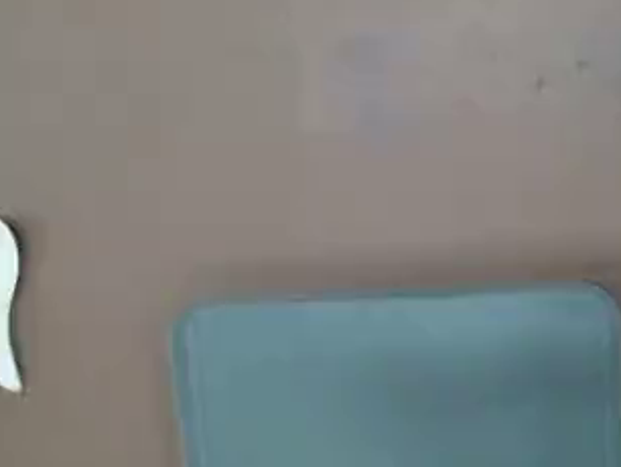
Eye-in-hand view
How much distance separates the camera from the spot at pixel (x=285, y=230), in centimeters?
approximately 61.7 centimeters
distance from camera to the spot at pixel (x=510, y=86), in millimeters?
approximately 563 millimeters
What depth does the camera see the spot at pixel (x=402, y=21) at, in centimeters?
approximately 57.4 centimeters
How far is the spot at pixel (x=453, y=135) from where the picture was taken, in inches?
approximately 22.7 inches
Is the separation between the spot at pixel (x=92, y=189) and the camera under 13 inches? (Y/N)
N
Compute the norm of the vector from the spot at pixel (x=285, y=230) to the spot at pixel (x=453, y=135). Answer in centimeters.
approximately 14.9 centimeters
